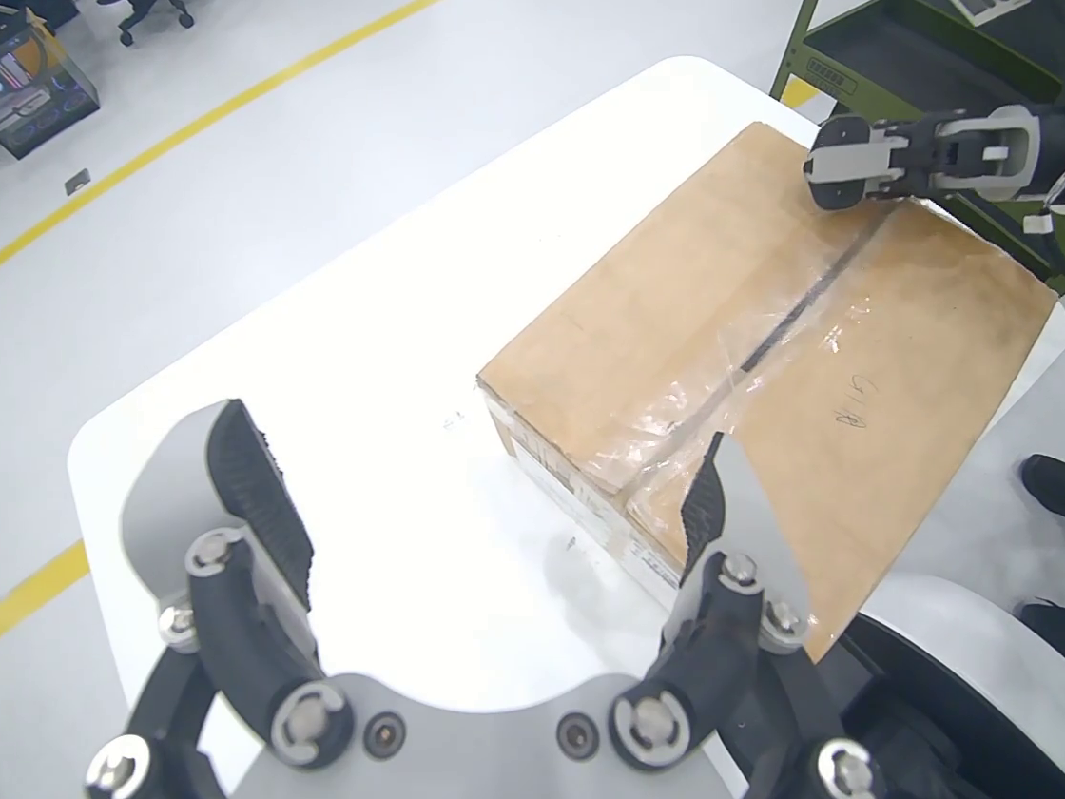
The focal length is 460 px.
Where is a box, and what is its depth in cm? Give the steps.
Pixel: (780, 355)
Opposite edges: (601, 258), (938, 497)
Size in pixels = √((938 - 601)² + (497 - 258)²) = 413 px
Physical size ≈ 24.1 cm
Distance from the camera = focal length × physical size / size in pixels = 460 × 24.1 / 413 = 26.8 cm
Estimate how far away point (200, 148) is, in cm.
176.5
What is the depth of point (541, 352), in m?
0.298
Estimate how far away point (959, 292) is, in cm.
26.8
